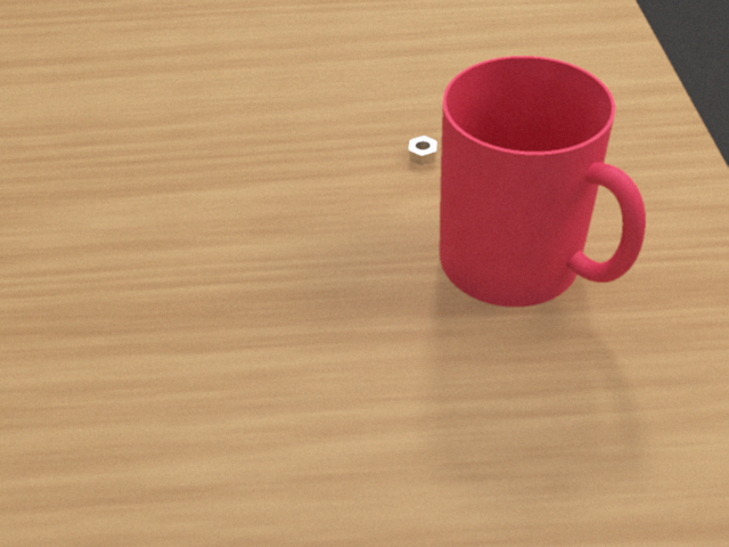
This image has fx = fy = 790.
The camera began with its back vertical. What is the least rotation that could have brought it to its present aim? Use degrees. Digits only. 47
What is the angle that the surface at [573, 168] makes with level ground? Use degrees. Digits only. 90
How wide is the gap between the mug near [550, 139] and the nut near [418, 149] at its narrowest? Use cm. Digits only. 5.2
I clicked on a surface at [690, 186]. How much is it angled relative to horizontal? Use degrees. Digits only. 0
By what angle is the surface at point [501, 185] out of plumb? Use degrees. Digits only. 0
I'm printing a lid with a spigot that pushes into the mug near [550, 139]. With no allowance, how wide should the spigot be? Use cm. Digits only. 7.4
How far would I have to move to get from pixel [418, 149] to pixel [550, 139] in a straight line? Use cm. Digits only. 10.4
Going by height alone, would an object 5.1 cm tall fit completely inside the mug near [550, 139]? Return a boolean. true
